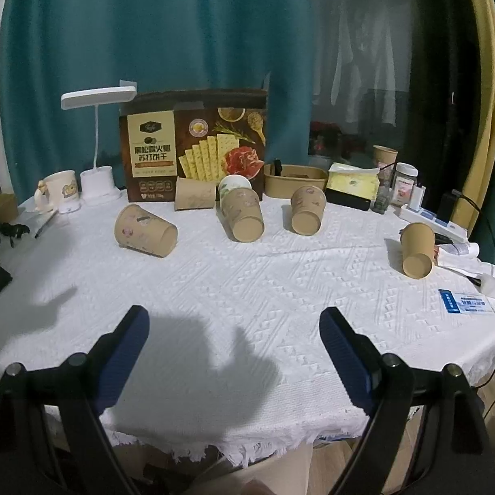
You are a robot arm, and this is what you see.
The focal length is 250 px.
Of the brown paper cup at (142,230) and the plain tan cup at (308,199), the one sitting further away is the plain tan cup.
The width across the brown paper cup at (142,230) works out to 0.06 m.
The vector from the plain tan cup at (308,199) to the brown paper cup at (142,230) has a length of 0.29 m.
